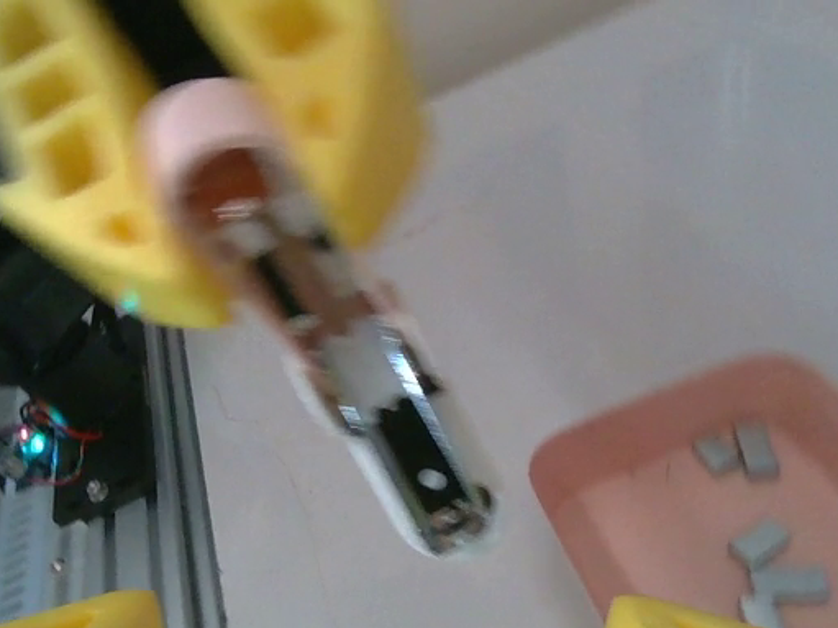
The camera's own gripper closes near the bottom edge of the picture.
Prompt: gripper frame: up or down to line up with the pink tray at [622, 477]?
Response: down

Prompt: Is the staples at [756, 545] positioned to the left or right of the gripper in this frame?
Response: right

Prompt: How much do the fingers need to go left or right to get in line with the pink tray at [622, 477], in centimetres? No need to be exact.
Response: right: 12 cm

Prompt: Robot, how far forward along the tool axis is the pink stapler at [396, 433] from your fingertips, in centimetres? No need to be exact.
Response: 5 cm

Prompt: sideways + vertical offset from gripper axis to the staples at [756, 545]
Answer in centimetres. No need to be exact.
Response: right: 16 cm; down: 10 cm

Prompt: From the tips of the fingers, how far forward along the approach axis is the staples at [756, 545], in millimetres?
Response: 141 mm

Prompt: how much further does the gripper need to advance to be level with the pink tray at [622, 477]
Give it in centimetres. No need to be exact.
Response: 19 cm

